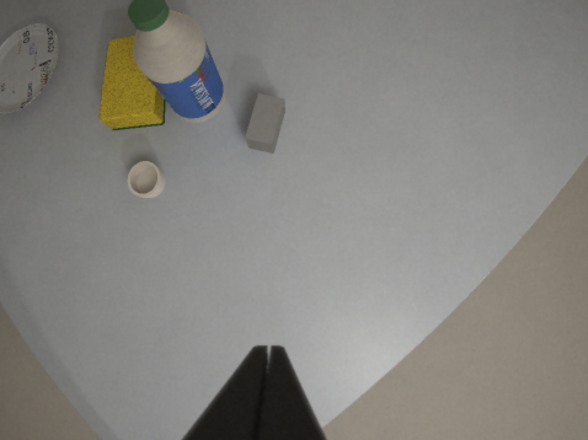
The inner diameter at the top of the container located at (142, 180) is 33 mm.
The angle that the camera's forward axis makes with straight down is 5 degrees.
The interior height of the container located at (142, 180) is 17 mm.
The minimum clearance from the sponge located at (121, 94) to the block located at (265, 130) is 107 mm.
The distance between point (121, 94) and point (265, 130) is 172 mm.
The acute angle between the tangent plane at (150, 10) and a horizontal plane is 1 degree.
